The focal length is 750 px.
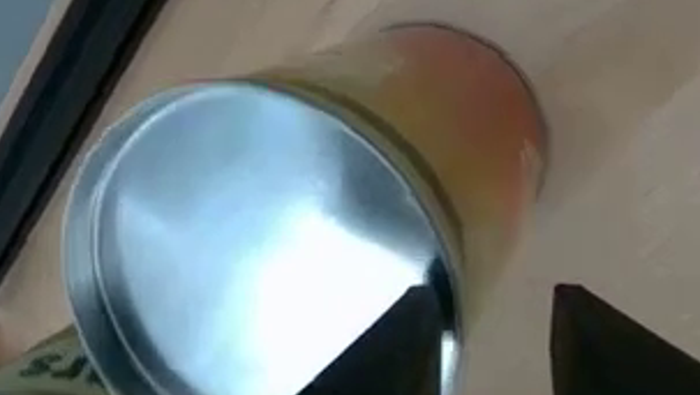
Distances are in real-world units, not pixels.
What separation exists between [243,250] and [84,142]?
178mm

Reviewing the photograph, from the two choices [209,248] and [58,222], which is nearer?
[209,248]

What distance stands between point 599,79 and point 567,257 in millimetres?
48

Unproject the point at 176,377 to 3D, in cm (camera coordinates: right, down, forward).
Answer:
(-3.0, 3.2, 13.7)

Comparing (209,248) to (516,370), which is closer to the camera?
(209,248)

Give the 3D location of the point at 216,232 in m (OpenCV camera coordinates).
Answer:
(-0.021, 0.006, 0.124)

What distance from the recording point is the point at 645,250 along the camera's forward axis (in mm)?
188

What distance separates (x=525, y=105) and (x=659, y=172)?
3.8 cm

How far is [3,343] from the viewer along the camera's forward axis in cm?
33.9

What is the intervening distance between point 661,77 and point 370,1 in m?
0.080

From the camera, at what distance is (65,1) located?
260 mm

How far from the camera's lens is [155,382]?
13.9 cm

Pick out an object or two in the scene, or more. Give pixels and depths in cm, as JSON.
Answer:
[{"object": "orange-labelled can", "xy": [266, 257], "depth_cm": 12.3}]

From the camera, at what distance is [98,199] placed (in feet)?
0.419

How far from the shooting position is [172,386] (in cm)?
13.8

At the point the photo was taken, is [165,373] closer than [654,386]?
No

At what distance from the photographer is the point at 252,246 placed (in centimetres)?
12.3

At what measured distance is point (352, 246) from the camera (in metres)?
0.116
